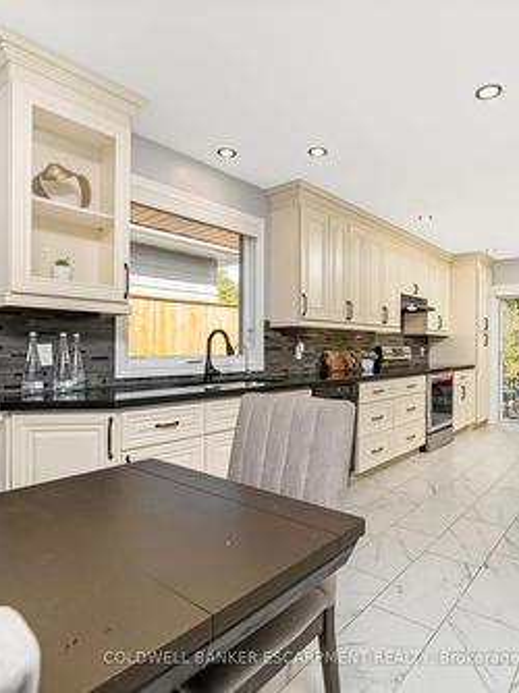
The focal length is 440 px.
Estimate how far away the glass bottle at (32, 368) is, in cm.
221.9
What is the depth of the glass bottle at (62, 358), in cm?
234.0
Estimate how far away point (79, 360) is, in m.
2.408
